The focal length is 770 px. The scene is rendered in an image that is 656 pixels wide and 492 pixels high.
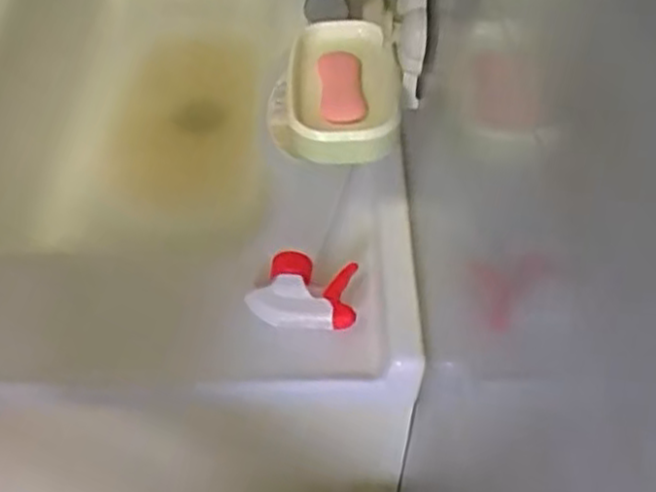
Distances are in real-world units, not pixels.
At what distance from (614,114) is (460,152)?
0.431 ft

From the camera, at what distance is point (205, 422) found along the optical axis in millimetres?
667

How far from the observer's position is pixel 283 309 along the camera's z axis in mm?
586

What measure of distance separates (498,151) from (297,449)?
1.051 feet

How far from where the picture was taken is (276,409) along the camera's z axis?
2.064ft

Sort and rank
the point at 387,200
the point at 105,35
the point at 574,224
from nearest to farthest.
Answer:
the point at 574,224 → the point at 387,200 → the point at 105,35

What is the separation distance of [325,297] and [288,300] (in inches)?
1.12

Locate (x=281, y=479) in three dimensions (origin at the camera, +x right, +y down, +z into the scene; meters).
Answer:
(-0.045, 0.223, 0.749)

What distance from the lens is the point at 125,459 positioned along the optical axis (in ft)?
2.422

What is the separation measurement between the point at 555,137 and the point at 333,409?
26.8cm

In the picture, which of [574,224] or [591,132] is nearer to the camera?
[591,132]

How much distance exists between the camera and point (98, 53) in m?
1.182

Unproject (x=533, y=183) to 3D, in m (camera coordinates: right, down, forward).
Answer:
(0.149, -0.046, 0.555)

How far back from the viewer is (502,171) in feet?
1.846

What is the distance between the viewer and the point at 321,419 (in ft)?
2.054

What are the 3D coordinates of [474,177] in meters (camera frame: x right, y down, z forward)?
(0.112, -0.052, 0.581)

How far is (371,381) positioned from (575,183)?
204mm

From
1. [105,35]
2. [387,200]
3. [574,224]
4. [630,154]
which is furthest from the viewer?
[105,35]

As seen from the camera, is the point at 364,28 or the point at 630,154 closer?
the point at 630,154

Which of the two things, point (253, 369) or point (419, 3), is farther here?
point (253, 369)

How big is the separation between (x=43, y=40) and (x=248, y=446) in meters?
0.818

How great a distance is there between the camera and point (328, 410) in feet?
2.008

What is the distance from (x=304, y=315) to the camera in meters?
0.582
